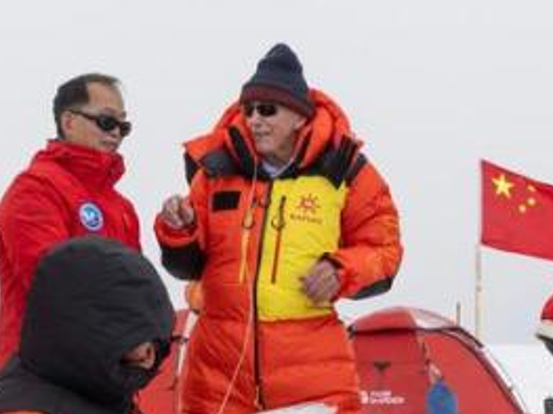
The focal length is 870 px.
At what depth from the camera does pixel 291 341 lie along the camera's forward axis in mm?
3038

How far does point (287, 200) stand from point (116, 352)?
129cm

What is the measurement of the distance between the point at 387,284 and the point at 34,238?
1.29 meters

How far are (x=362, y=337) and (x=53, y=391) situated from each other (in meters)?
8.18

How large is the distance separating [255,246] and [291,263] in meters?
0.14

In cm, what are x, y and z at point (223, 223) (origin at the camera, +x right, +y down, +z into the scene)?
(-20, 6, 323)

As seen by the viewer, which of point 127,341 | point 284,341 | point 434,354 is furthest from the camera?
point 434,354

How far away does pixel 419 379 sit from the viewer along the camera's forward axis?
948 cm

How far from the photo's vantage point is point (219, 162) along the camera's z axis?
3.28 meters

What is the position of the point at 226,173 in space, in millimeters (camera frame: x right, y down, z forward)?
(-191, -125, 3293)

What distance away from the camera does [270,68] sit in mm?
3232

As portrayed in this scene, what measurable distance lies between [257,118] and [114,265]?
1317 millimetres

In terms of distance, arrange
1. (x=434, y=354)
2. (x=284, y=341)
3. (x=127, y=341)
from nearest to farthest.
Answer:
(x=127, y=341) → (x=284, y=341) → (x=434, y=354)

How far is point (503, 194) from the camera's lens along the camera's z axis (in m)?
11.3

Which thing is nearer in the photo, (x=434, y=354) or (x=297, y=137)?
(x=297, y=137)

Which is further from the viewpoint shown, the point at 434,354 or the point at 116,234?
the point at 434,354

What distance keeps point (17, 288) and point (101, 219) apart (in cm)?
39

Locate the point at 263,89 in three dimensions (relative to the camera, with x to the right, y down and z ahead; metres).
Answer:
(-0.05, -0.42, 3.18)

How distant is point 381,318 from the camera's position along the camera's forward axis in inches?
391

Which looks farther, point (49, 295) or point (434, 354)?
point (434, 354)

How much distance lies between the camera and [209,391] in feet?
10.1

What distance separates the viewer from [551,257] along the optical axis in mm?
11363

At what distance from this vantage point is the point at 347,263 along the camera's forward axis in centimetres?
305
